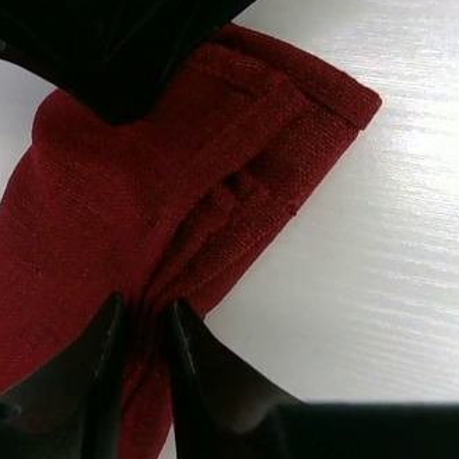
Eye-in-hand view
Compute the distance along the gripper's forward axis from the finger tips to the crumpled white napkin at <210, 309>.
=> The camera can't see the crumpled white napkin from here.
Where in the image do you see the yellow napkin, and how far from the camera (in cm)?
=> I don't see the yellow napkin anywhere in the frame.
